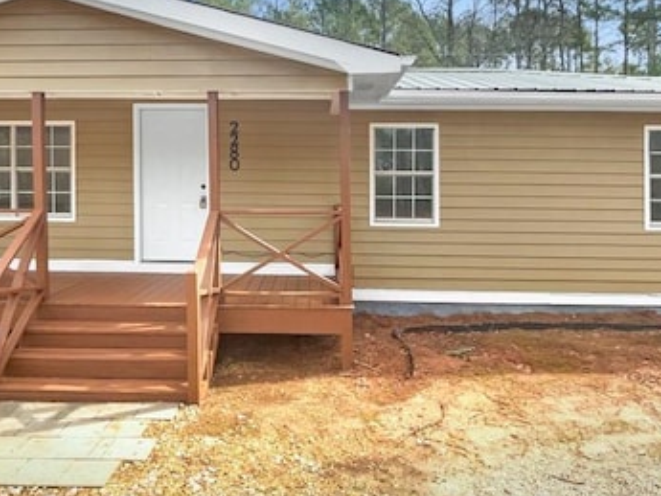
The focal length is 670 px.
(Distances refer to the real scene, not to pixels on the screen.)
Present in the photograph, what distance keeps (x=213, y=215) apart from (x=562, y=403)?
330cm

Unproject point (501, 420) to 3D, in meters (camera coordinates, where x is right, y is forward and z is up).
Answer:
(1.23, 4.97, -1.26)

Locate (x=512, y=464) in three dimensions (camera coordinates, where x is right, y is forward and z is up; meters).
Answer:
(1.11, 4.17, -1.33)

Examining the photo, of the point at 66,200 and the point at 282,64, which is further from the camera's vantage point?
the point at 66,200

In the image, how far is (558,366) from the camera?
6.39 meters

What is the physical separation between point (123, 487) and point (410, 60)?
416cm

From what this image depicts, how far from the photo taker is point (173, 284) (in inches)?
284

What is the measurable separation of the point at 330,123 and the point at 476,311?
294 centimetres

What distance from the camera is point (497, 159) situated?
27.9ft

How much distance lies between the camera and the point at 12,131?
27.8ft

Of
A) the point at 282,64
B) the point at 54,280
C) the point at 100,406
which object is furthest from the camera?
the point at 54,280

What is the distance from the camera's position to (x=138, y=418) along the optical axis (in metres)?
4.78

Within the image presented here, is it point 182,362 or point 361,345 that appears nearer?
point 182,362

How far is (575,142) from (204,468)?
21.2 feet

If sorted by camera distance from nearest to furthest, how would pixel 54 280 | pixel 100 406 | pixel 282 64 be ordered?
1. pixel 100 406
2. pixel 282 64
3. pixel 54 280

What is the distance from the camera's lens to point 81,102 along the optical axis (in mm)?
8343

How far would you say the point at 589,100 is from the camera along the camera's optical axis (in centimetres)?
820

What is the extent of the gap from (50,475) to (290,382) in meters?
2.43

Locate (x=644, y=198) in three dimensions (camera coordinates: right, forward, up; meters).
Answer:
(3.83, 8.57, 0.60)

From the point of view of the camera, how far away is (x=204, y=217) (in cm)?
836

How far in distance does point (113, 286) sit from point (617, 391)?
490 centimetres

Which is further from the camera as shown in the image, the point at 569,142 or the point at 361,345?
the point at 569,142

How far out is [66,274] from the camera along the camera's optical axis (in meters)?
7.90
